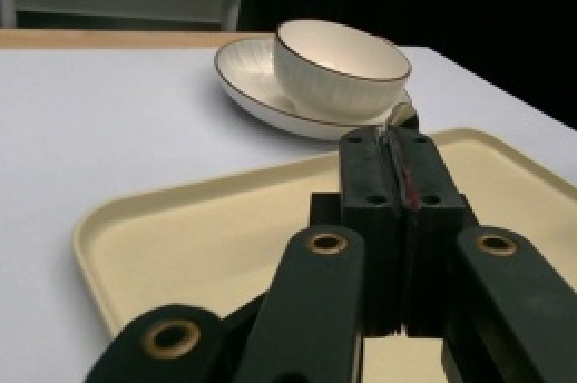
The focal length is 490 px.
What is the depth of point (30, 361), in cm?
18.8
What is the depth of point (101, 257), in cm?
23.7
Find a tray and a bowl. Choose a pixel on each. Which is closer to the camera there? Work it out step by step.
Tray: pixel (181, 243), depth ≈ 25.9 cm
Bowl: pixel (333, 79), depth ≈ 35.4 cm
Comparison: 25.9 < 35.4
Closer to the camera: tray
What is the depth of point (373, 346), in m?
0.24
